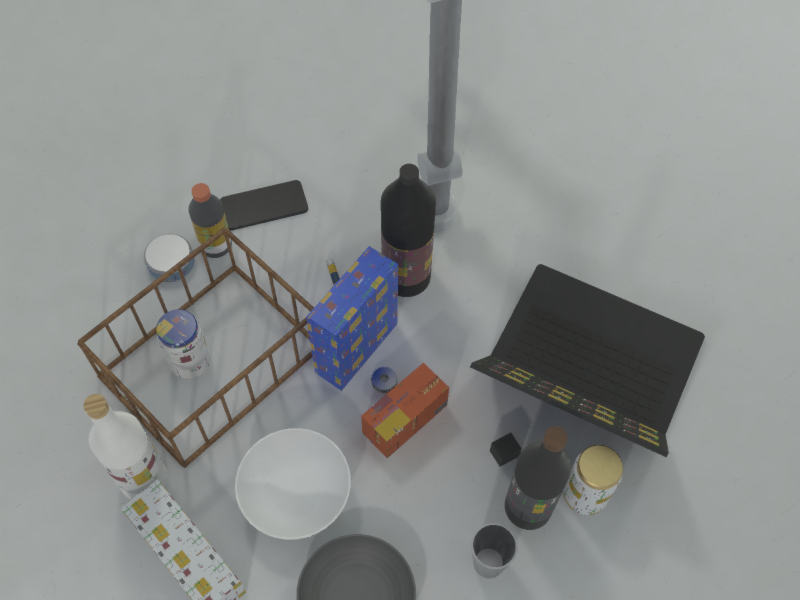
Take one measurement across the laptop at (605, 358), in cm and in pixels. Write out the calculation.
Actual span ≈ 31.2 cm
Opposite edges: (511, 316), (681, 393)
Apparent span = sqrt((681 - 511)^2 + (393 - 316)^2) = 187 px
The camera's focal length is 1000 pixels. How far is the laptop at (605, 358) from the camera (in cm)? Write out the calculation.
Depth = focal length * actual span / apparent span = 1000 * 31.2 / 187 = 166.8 cm
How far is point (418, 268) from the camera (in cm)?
168.0
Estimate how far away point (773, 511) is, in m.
1.574
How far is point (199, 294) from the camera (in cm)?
174.4
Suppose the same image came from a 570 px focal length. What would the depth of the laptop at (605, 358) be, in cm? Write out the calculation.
Depth = focal length * actual span / apparent span = 570 * 31.2 / 187 = 95.1 cm
